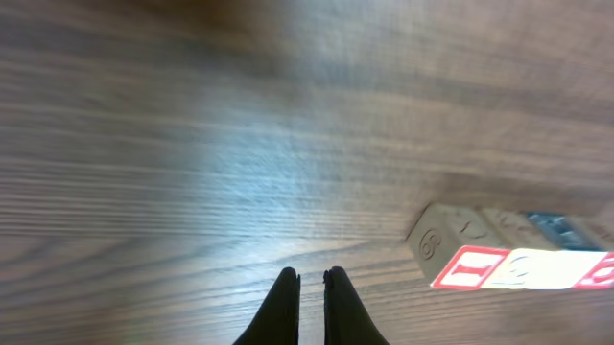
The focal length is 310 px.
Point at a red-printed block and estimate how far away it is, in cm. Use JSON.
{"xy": [474, 263], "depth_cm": 14.3}
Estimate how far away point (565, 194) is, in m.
0.17
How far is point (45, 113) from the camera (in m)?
0.11
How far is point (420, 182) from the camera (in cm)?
15.1
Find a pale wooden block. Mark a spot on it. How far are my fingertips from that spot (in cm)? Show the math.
Where the fingertips would meet: at (304, 283), depth ≈ 9.5 cm
Pale wooden block: at (459, 249), depth ≈ 13.8 cm
Forward = object depth - fingertip depth = 13.8 - 9.5 = 4.3 cm
Right of the fingertips ≈ 6.8 cm
Down from the fingertips ≈ 0.0 cm
Distance = √(forward² + right² + down²) = √(4.3² + 6.8² + 0.0²) = 8.0 cm
